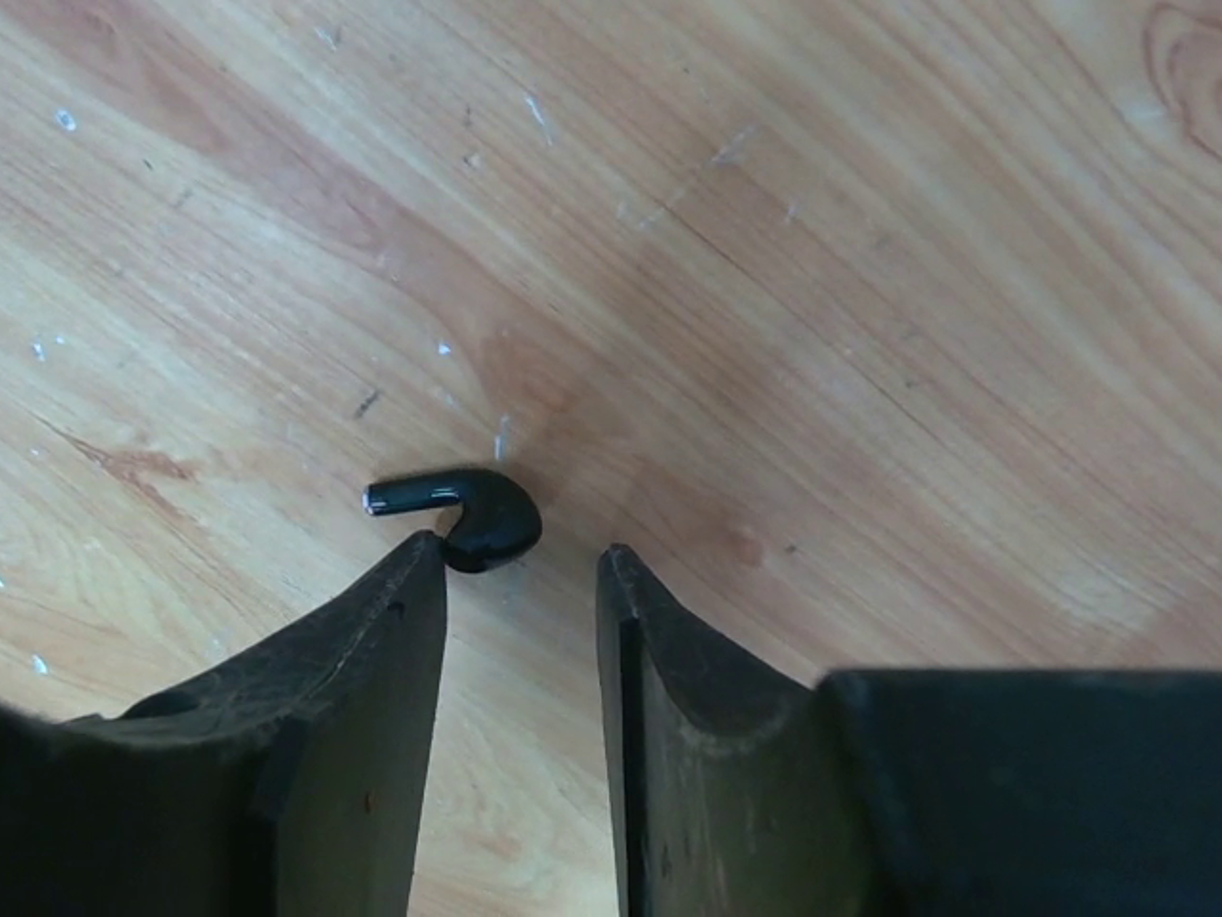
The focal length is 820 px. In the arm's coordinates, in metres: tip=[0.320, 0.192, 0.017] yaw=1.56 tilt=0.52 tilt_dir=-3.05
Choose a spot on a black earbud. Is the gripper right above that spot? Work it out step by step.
Black earbud: at (495, 533)
Going straight down, the gripper lands at: (518, 552)
Error right in the image ≈ -0.003 m
Error up in the image ≈ 0.004 m
Image right, in the arm's axes = (cos(yaw), sin(yaw)) = (cos(1.56), sin(1.56)) = (0.011, 1.000)
Image up, in the arm's axes = (-sin(yaw), cos(yaw)) = (-1.000, 0.011)
Move = error right · image right + error up · image up = -0.003 · (0.011, 1.000) + 0.004 · (-1.000, 0.011) = (-0.004, -0.003) m
Goal = tip + move = (0.320, 0.192) + (-0.004, -0.003) = (0.316, 0.189) m
Distance to move = √((-0.004)² + (-0.003)²) = 0.005 m
Lined up (within 0.02 m)? 0.005 < 0.02, so yes
